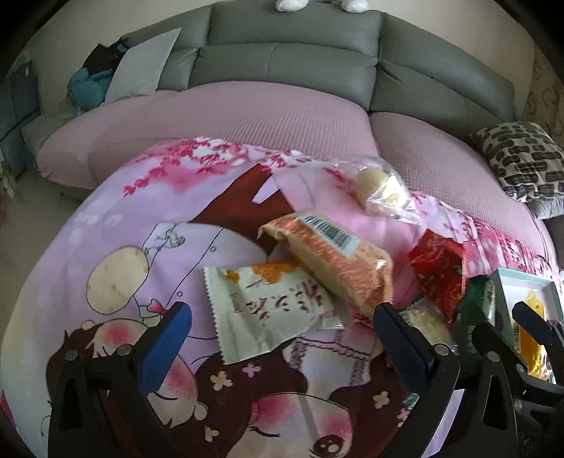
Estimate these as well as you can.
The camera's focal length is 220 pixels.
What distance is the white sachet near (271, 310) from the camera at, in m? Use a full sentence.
The estimated depth of the white sachet near (271, 310) from the camera is 0.129 metres.
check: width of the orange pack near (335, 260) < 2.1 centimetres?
no
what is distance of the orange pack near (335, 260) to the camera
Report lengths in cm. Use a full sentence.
Along the camera's viewing axis, the orange pack near (335, 260) is 12.6 centimetres out.
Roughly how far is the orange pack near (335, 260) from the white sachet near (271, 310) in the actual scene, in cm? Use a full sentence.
The vector from the orange pack near (335, 260) to the white sachet near (271, 310) has a length of 4.9 centimetres.
